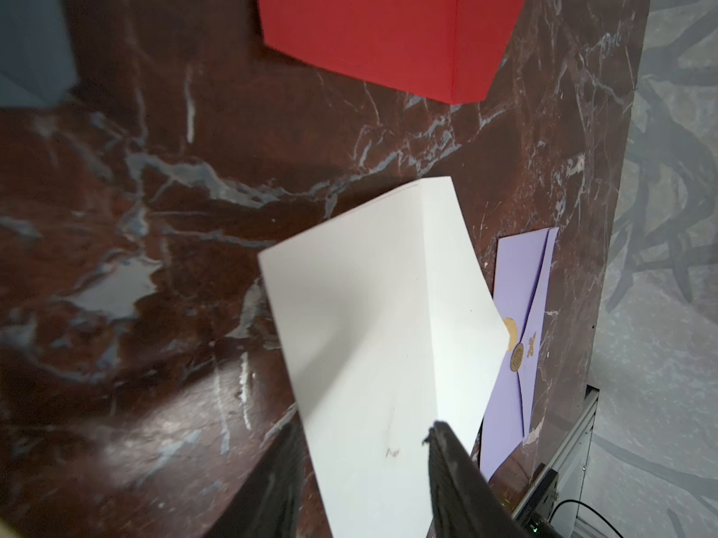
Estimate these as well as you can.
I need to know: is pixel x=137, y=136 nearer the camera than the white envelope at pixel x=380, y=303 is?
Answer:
Yes
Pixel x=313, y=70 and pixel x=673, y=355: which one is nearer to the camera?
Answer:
Pixel x=313, y=70
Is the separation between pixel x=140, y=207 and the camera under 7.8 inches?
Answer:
Yes
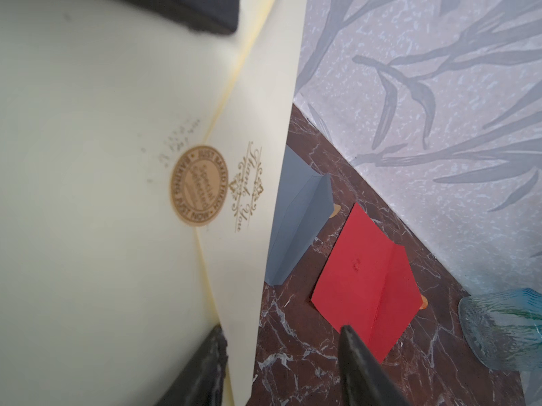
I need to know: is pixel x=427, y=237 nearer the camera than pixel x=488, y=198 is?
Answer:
No
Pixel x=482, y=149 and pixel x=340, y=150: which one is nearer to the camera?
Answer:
Pixel x=482, y=149
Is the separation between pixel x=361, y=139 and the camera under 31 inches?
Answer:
Yes
